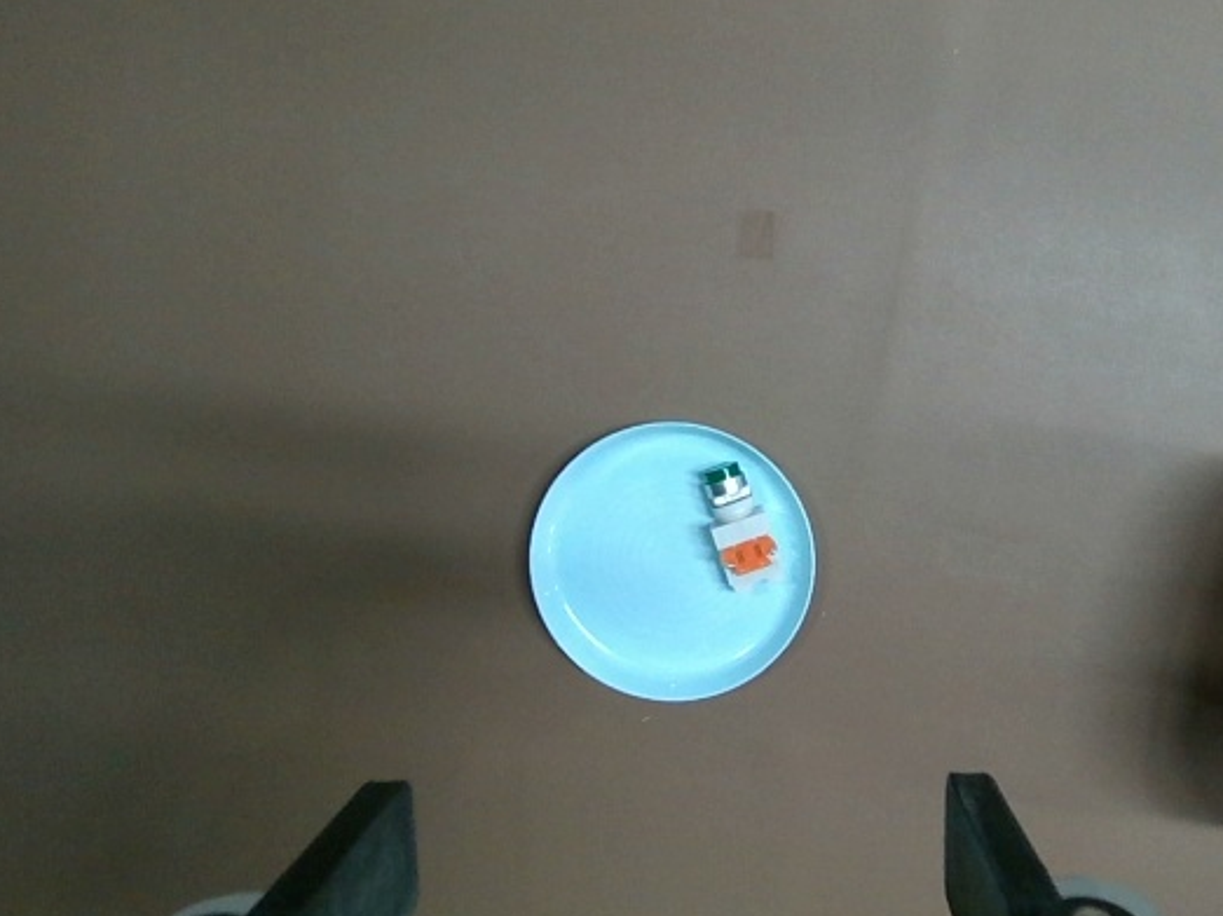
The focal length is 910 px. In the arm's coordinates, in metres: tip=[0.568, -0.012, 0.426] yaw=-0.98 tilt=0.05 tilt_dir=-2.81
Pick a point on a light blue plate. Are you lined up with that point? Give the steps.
Light blue plate: at (638, 605)
Spot straight below the gripper: (737, 461)
Offset right in the image ≈ -0.067 m
Offset up in the image ≈ -0.096 m
Image right, in the arm's axes = (cos(yaw), sin(yaw)) = (cos(-0.98), sin(-0.98)) = (0.557, -0.830)
Image up, in the arm's axes = (-sin(yaw), cos(yaw)) = (0.830, 0.557)
Move = offset right × image right + offset up × image up = -0.067 × (0.557, -0.830) + (-0.096) × (0.830, 0.557) = (-0.117, 0.002) m
New position = tip + move = (0.568, -0.012) + (-0.117, 0.002) = (0.451, -0.010) m
Distance to move = √((-0.117)² + 0.002²) = 0.117 m
Lined up (within 0.02 m)? 0.117 ≥ 0.02, so no
